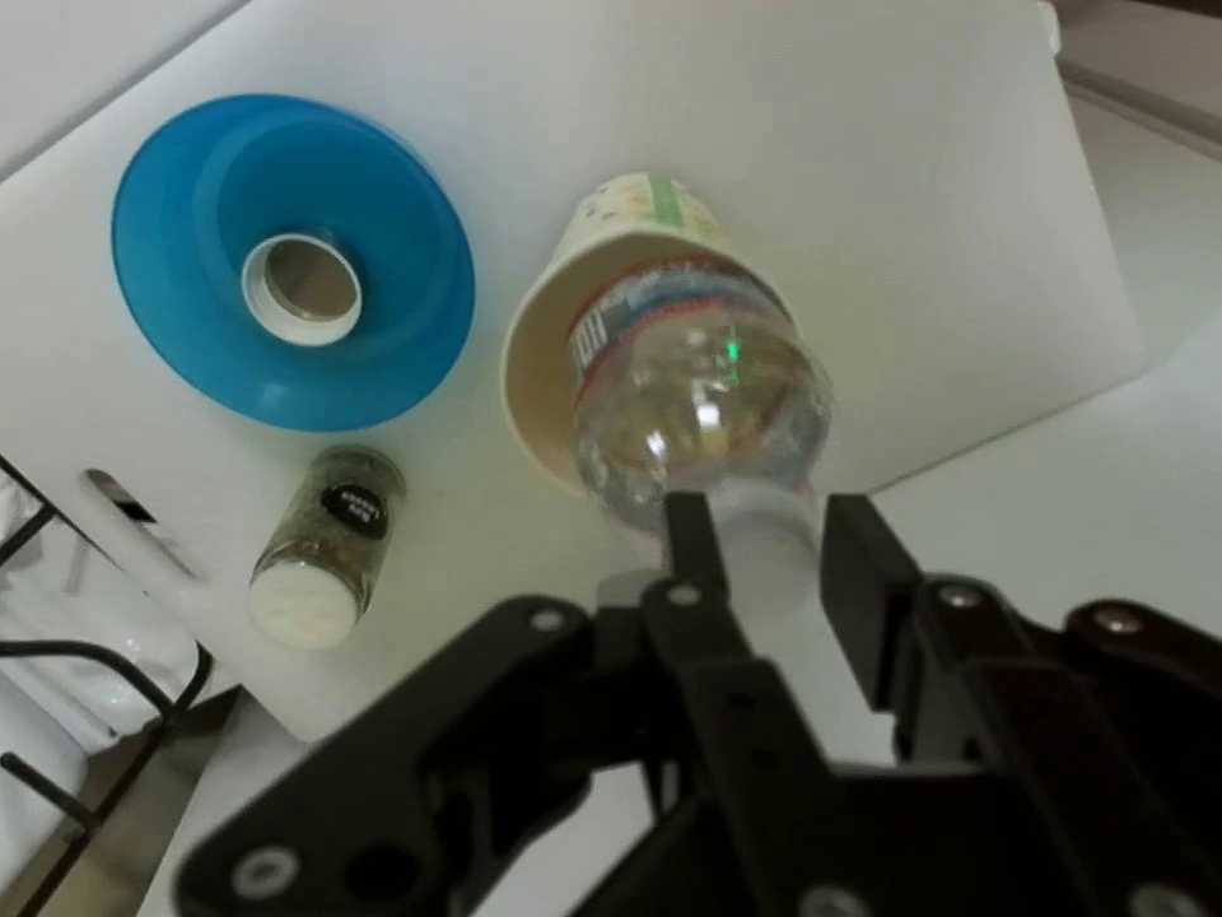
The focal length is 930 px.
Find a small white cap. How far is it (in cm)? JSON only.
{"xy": [323, 334], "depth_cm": 36.2}
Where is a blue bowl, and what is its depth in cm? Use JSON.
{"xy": [162, 274], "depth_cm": 32.9}
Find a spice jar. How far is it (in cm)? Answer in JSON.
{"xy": [336, 508], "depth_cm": 36.1}
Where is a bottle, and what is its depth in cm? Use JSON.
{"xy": [703, 400], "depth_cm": 20.3}
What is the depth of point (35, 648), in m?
0.401
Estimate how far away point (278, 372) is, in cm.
35.2
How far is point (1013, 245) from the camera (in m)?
0.350
